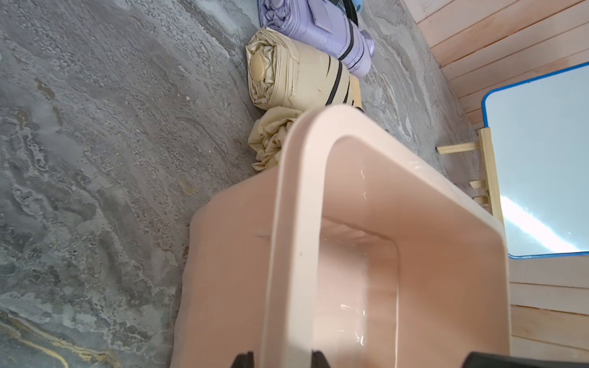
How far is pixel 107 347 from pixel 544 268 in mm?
841

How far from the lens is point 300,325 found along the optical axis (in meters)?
0.078

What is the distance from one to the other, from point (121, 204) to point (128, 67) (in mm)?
90

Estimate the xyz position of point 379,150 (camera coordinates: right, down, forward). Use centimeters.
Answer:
(4.0, -1.4, 13.3)

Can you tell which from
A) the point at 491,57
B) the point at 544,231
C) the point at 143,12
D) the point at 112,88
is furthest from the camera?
the point at 491,57

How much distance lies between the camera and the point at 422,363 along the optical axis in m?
0.247

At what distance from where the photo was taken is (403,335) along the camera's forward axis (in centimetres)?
26.4

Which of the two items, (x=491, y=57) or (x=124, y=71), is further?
(x=491, y=57)

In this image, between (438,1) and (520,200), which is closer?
(520,200)

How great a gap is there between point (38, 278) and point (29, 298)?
0.033 feet

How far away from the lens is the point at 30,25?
0.512 ft

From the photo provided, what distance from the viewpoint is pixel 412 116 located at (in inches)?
19.76

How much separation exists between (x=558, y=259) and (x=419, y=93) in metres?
0.485

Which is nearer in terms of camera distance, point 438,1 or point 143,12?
point 143,12

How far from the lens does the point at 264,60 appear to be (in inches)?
9.35

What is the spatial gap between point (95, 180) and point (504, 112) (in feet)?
2.031

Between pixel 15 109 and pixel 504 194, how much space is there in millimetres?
659

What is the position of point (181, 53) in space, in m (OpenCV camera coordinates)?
(-0.089, -0.095, 0.218)

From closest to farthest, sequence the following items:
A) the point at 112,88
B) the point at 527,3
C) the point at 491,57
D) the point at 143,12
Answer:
the point at 112,88 → the point at 143,12 → the point at 527,3 → the point at 491,57

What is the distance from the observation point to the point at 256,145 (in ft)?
0.781

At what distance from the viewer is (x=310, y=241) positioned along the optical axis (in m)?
0.090

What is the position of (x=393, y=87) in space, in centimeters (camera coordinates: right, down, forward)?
(15.6, -14.3, 46.2)

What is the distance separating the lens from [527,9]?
55.6 cm
